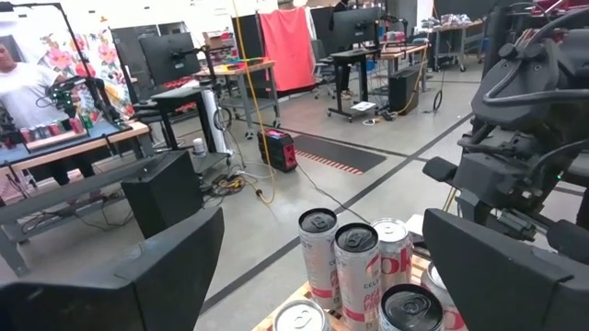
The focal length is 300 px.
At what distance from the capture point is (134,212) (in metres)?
2.253

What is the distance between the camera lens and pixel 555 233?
262mm

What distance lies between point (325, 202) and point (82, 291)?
257.6 centimetres

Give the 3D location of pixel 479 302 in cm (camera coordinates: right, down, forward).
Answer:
(4.9, 3.6, 7.9)

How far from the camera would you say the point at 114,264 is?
65mm

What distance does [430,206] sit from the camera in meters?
2.324

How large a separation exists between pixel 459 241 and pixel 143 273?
8.2 cm

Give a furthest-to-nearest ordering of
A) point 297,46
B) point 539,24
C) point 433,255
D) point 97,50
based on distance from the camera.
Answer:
1. point 297,46
2. point 97,50
3. point 539,24
4. point 433,255

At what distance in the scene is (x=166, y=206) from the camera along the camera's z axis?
2.296 metres

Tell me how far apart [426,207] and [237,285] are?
1517 millimetres

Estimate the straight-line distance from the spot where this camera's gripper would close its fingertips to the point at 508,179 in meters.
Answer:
0.229

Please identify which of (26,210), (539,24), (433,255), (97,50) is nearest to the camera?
(433,255)

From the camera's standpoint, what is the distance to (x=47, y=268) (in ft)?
7.430

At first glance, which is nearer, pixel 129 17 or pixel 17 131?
pixel 17 131

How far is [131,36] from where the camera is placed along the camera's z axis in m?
4.316

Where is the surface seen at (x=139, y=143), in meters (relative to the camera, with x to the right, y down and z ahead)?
(-1.423, -0.220, 2.675)

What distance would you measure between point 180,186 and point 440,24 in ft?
17.883

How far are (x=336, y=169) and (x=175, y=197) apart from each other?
1.583 metres

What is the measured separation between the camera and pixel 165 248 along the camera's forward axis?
7.2 centimetres

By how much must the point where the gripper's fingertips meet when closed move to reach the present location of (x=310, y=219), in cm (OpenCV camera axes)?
(0.9, 5.3, 31.2)

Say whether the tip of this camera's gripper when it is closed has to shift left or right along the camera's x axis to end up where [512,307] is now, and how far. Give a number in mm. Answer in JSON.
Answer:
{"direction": "right", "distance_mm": 40}

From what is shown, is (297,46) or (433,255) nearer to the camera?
(433,255)

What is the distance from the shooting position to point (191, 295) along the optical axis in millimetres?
83

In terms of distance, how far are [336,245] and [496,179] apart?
0.607ft

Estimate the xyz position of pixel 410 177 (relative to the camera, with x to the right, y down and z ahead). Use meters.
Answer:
(1.049, 0.089, 2.745)

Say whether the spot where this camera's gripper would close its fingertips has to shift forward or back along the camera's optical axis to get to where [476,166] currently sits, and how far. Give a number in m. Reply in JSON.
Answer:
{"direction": "forward", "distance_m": 0.172}

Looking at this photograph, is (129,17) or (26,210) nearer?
(26,210)
